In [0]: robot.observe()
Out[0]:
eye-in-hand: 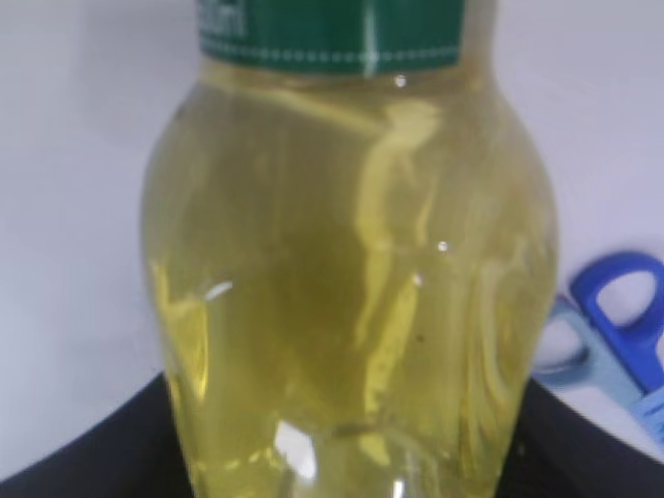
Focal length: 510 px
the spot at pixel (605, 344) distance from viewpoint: 15.2 centimeters
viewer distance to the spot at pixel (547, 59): 11.2 centimeters
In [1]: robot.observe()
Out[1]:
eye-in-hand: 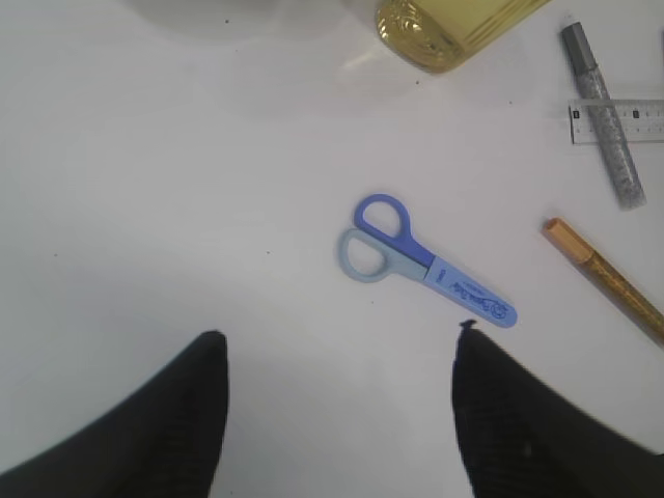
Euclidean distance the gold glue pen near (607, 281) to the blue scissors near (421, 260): 13.2 centimeters
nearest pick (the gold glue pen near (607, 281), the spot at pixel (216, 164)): the spot at pixel (216, 164)
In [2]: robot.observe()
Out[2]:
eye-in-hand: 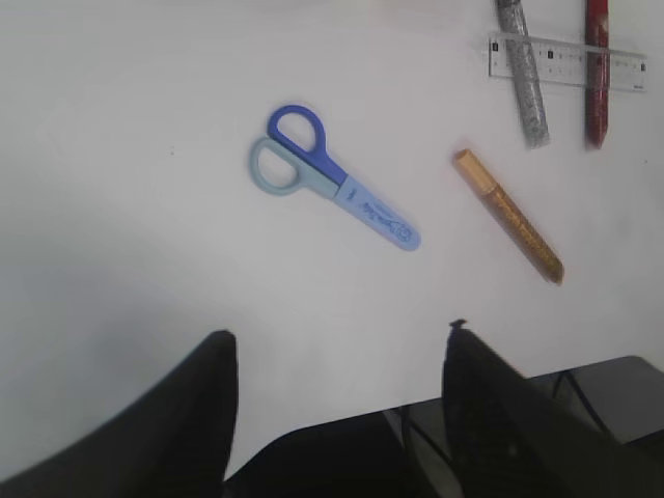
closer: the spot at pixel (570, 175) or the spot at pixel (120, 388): the spot at pixel (120, 388)
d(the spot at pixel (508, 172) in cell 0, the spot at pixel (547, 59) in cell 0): 2.5 centimeters
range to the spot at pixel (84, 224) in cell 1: 25.2 centimeters
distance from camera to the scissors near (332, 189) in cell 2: 29.5 centimeters
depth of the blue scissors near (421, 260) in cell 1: 29.8 centimeters
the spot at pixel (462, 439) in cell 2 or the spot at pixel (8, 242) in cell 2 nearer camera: the spot at pixel (462, 439) in cell 2
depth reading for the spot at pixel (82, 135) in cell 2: 24.4 centimeters
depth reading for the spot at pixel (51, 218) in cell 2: 24.0 centimeters
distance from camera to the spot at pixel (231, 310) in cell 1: 27.1 centimeters
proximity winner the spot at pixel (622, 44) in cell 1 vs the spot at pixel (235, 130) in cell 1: the spot at pixel (235, 130) in cell 1
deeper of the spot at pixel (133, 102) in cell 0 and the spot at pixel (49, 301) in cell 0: the spot at pixel (49, 301) in cell 0
